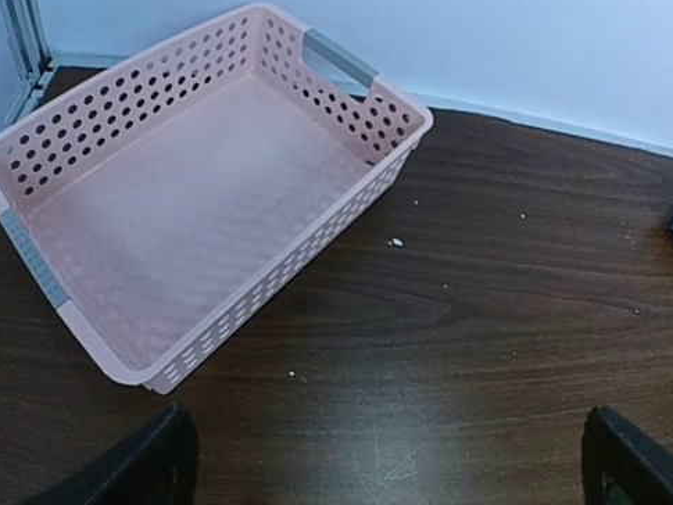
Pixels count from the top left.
I want to know the distance between the gripper fingertips and the pink basket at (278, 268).
=> 19.7 centimeters
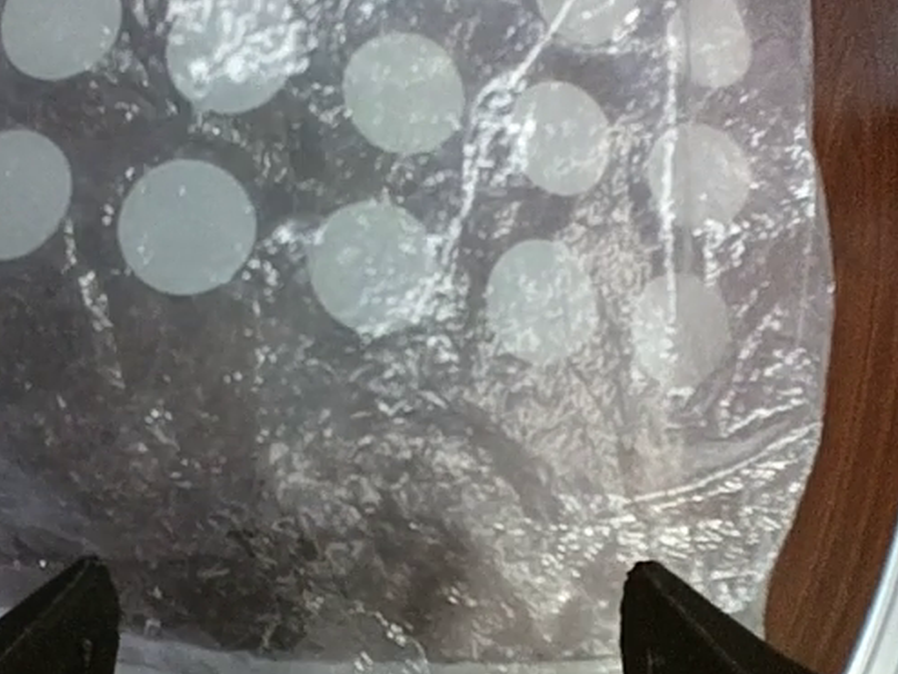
I want to know the distance between the gripper fingertips and the white zip strip at (219, 660).
=> 4.0 centimeters
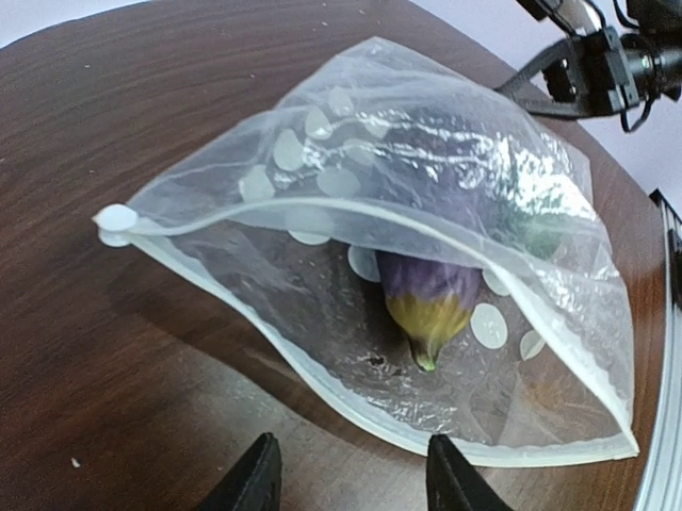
I want to know the distance between the gripper fingertips and the bag at (426, 159).
=> 13.2 centimeters
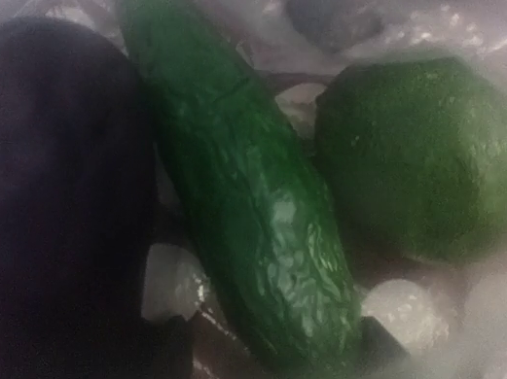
I want to know the distance between the gripper fingertips and the long green cucumber at (242, 185).
=> 5.3 centimeters
